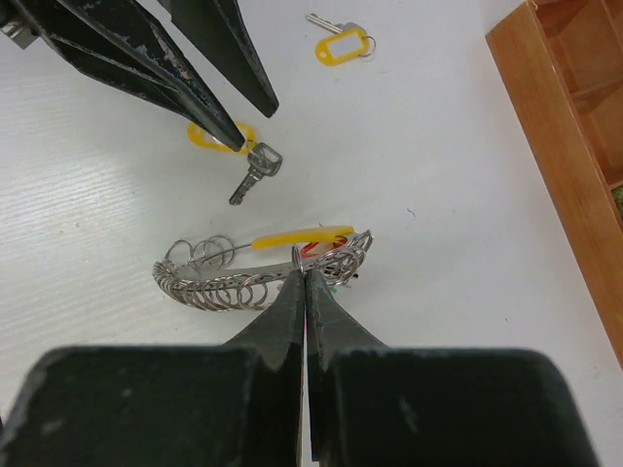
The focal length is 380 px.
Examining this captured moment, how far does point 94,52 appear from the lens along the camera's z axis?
142 millimetres

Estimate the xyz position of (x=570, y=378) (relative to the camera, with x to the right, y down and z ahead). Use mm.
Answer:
(230, 128, 333)

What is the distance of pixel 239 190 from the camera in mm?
274

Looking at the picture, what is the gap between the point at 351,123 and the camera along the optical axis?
306 mm

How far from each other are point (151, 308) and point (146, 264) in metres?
0.030

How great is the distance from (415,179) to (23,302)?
0.290 metres

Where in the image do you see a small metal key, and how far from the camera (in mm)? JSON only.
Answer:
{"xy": [252, 176], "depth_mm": 278}

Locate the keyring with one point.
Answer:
(256, 275)

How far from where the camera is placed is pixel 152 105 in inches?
10.44

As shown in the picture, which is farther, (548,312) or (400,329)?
(548,312)

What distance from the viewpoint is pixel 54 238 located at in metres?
0.240

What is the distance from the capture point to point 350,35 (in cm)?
31.4

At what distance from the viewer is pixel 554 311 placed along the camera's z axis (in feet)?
1.106

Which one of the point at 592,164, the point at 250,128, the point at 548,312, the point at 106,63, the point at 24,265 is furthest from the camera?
the point at 548,312

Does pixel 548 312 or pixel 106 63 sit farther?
pixel 548 312

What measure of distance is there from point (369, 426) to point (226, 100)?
0.283 meters

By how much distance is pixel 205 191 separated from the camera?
0.880ft

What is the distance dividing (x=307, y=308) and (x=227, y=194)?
0.181 metres

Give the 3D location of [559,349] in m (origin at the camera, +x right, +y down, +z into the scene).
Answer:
(0.220, 0.102, 0.334)
